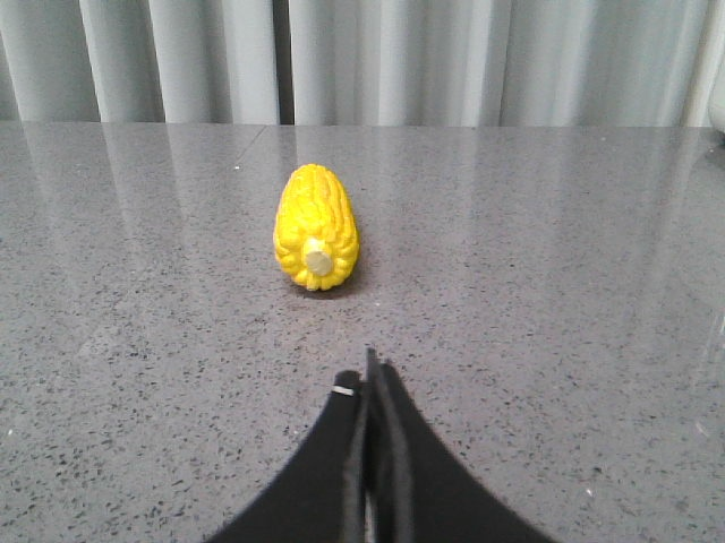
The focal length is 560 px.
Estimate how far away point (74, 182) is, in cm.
51.2
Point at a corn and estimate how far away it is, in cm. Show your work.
Position in the image: (315, 226)
Edge pixels: (274, 232), (356, 222)
Span in the image = sqrt((356 - 274)**2 + (232 - 222)**2) = 83 px
True span ~ 5.0 cm
Distance from the camera = focal length * true span / span in the image = 560 * 5.0 / 83 = 33.7 cm
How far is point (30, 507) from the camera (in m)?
0.193
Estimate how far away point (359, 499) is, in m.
0.070
